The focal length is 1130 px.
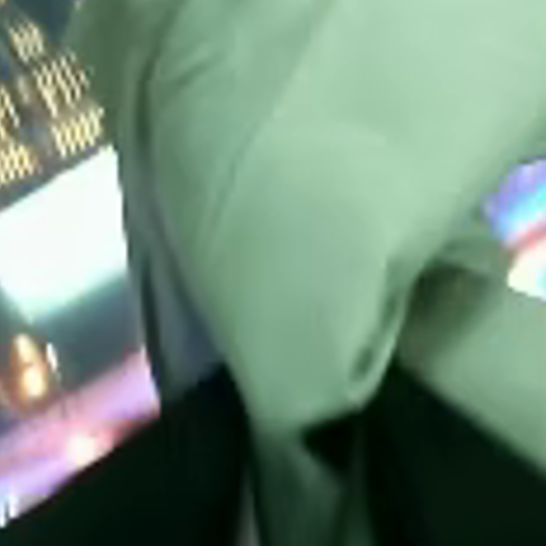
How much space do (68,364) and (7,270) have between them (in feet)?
0.162

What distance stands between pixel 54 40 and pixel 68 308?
128 mm

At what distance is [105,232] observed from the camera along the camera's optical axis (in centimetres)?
49.1

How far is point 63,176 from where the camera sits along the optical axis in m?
0.497

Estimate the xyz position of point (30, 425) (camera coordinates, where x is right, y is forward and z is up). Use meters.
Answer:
(-0.098, 0.464, -0.062)

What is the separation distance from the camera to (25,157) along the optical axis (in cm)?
49.8

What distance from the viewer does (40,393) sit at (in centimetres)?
46.8

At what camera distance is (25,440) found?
0.462m

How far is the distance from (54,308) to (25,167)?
66mm

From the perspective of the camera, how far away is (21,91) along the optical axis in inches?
19.95

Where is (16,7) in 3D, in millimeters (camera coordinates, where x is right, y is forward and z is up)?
(-119, 518, 123)

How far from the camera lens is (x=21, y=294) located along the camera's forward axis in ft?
1.576

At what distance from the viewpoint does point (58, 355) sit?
1.553 feet

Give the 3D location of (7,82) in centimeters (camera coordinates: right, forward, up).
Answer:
(-12.0, 50.8, 8.6)

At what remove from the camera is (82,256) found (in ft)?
1.598
